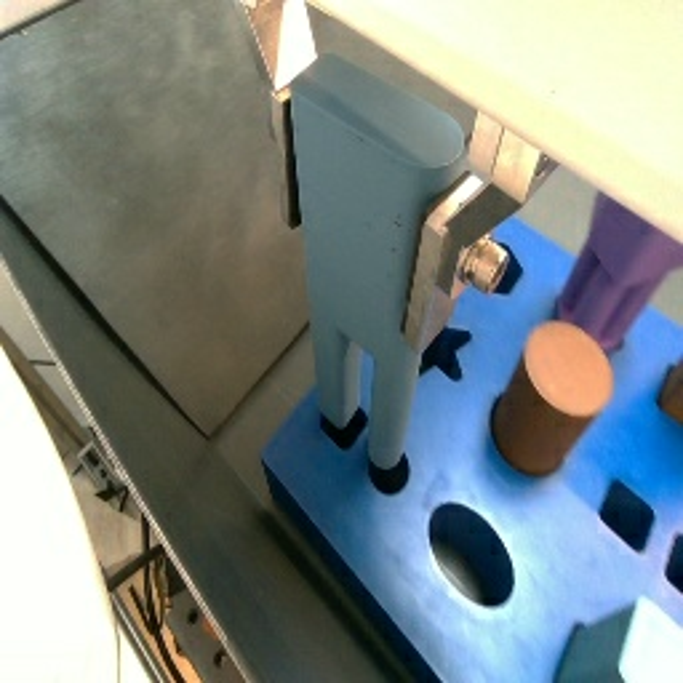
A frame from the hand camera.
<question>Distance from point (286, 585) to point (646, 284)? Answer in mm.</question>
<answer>Roughly 221 mm.</answer>
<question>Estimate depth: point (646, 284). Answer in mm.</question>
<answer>Its depth is about 222 mm.</answer>
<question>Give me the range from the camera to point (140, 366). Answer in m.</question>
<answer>0.265 m, roughly.</answer>
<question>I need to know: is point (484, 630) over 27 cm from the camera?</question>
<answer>no</answer>
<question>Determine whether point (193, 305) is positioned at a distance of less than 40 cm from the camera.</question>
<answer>yes</answer>
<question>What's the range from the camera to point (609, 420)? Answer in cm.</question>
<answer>The camera is 24.0 cm from point (609, 420).</answer>
